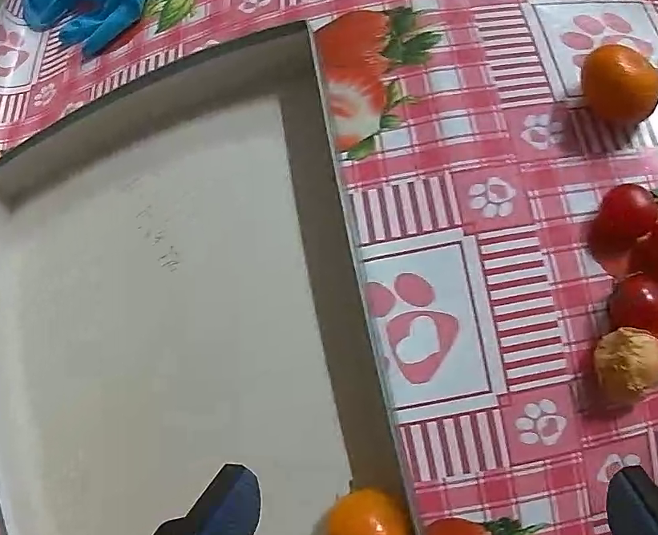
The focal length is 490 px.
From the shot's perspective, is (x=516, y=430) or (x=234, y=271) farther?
(x=234, y=271)

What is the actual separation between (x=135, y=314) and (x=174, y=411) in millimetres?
49

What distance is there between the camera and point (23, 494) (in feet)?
0.684

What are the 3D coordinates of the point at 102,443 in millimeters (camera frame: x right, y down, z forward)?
(-114, 79, 212)

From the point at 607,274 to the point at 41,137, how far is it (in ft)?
0.925

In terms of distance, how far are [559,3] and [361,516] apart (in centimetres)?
25.6

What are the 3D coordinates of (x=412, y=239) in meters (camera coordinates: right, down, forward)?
(0.034, -0.012, 0.201)

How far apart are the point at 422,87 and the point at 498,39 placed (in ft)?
0.153

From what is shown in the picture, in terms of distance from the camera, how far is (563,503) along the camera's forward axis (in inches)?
6.33

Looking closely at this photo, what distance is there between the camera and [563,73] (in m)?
0.202

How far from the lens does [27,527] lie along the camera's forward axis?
0.201 m

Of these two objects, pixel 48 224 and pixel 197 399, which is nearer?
pixel 197 399

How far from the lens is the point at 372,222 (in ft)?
0.677

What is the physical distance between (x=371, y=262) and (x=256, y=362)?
0.206 feet

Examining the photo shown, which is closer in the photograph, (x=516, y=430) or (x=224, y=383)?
(x=516, y=430)

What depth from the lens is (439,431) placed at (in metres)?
0.180

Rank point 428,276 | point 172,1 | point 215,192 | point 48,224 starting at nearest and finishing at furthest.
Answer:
point 428,276
point 215,192
point 48,224
point 172,1

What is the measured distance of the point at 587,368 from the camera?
0.560 ft

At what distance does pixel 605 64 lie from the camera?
0.552 feet

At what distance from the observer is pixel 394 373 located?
0.623 feet

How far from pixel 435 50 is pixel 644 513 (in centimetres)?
21.2

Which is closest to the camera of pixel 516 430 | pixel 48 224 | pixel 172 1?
pixel 516 430

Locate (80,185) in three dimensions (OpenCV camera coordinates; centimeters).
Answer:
(-13.9, -4.8, 24.9)
